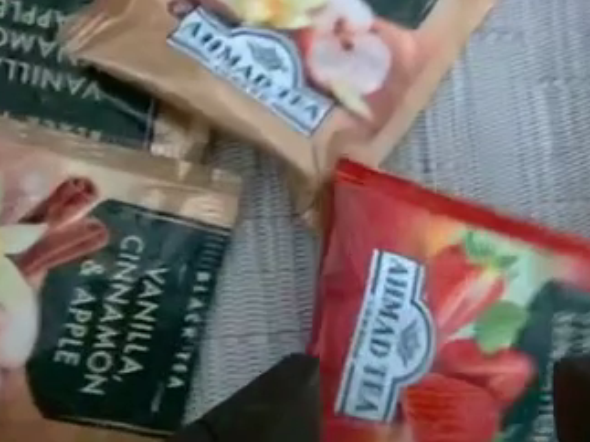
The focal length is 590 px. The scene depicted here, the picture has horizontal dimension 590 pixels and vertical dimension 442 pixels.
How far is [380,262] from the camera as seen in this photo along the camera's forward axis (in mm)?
122

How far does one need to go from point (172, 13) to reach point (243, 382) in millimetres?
77

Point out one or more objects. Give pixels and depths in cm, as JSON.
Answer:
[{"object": "vanilla packets", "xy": [31, 300], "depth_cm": 11.9}, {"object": "red strawberry packet", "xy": [474, 382], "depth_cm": 11.9}]

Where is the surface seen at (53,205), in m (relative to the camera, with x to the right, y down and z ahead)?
(-0.046, -0.003, 0.124)

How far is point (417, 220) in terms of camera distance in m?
0.125

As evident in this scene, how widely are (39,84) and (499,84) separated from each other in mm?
99

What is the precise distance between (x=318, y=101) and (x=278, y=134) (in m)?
0.011

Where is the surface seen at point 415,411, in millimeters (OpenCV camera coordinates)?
(25, 39, 117)

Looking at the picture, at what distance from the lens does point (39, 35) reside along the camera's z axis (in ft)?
0.422

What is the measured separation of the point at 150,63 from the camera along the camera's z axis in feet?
0.415

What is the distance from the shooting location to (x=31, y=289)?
0.393ft

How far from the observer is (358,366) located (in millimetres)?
117

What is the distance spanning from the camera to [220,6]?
13.0 centimetres

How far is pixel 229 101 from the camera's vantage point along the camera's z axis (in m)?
0.124

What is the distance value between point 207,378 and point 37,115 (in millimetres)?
62
